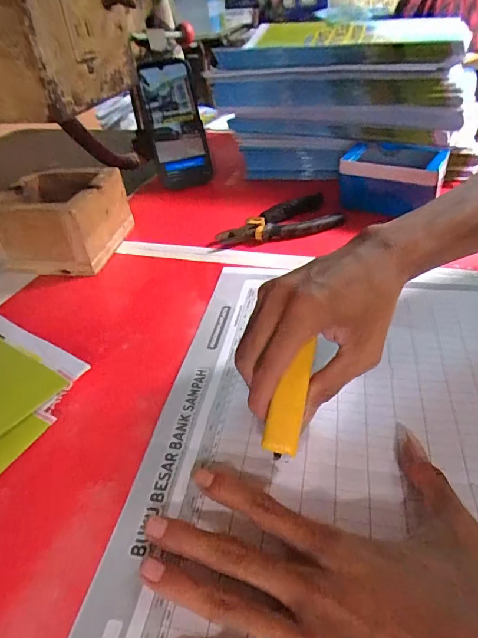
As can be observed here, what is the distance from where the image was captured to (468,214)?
30.1 centimetres

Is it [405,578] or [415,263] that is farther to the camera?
[415,263]

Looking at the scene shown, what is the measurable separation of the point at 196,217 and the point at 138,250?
145 mm

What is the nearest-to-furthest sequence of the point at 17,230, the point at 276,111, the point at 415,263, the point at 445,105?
the point at 415,263 < the point at 17,230 < the point at 445,105 < the point at 276,111

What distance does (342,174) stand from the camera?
0.530m

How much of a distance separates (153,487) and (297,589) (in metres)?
0.108

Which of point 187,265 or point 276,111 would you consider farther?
point 276,111

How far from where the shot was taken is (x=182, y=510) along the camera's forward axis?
10.01 inches

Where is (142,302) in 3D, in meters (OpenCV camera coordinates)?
(-0.099, -0.017, 0.437)

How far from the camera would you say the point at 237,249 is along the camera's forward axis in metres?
0.494

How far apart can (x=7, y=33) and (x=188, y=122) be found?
0.399 m

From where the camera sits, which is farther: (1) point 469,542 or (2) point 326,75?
(2) point 326,75

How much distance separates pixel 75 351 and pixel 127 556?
18.2 cm

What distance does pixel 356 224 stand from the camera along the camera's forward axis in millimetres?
518

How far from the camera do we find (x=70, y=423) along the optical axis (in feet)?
1.008

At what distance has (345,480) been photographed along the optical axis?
0.258 meters

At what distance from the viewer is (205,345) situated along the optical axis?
365mm

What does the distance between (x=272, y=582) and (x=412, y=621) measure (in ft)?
0.206

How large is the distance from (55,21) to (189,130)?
380 mm

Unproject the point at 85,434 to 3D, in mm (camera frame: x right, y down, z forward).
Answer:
(-108, 81, 300)

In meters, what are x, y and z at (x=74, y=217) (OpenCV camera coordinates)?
(-0.166, -0.102, 0.429)

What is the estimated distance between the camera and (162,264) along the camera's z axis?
487 millimetres

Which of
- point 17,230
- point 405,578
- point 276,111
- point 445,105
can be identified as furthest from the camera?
point 276,111
